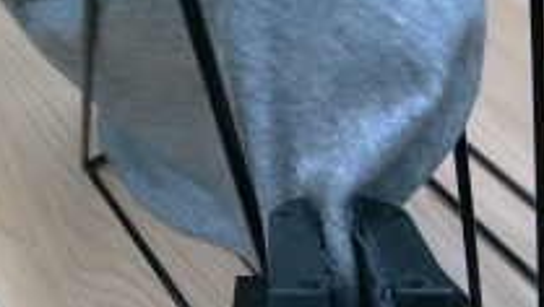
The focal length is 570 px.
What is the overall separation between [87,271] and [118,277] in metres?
0.013

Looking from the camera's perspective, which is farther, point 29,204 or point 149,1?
point 29,204

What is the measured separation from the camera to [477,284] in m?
0.216

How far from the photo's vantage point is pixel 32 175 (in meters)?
0.263

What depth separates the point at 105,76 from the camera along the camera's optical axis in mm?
184

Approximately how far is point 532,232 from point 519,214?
11 millimetres

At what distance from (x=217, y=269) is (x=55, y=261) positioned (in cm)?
6.7

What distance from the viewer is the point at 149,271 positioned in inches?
9.12

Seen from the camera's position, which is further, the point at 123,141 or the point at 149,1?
the point at 123,141

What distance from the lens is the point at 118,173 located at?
26.2 centimetres

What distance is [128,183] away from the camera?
10.08 inches

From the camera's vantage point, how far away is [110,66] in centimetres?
17.9

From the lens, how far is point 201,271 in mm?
232

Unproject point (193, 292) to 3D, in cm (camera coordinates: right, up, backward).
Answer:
(-3.1, -5.6, -22.6)

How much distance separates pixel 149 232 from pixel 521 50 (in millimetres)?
236

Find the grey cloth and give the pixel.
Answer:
(344, 37)

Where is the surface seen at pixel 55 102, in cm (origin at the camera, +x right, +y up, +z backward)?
(-11.0, 2.5, -29.4)
